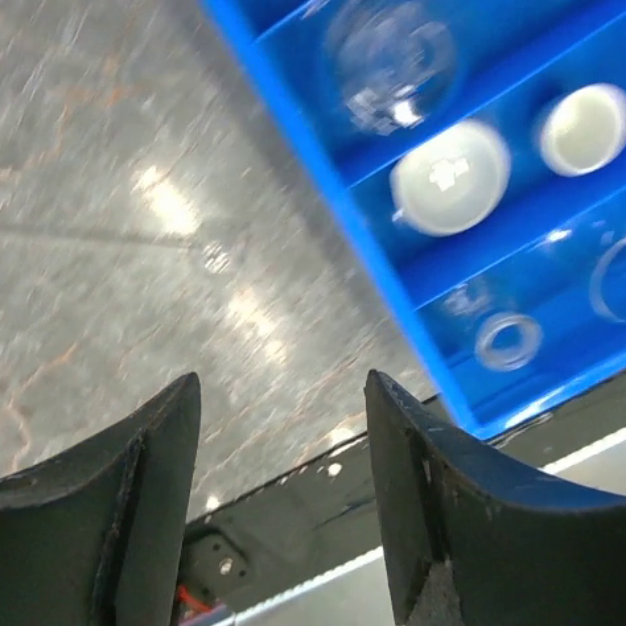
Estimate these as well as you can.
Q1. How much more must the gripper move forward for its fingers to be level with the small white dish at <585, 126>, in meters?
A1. Approx. 0.181 m.

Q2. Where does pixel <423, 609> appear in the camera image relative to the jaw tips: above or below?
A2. In the camera image, pixel <423, 609> is below the jaw tips.

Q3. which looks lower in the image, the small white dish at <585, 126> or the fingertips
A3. The fingertips are lower in the image.

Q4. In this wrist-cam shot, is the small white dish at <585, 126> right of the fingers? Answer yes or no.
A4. Yes.

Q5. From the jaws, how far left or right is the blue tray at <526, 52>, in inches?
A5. Estimate: 5.2 in right.

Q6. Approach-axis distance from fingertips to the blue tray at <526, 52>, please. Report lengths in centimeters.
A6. About 21.1 cm.

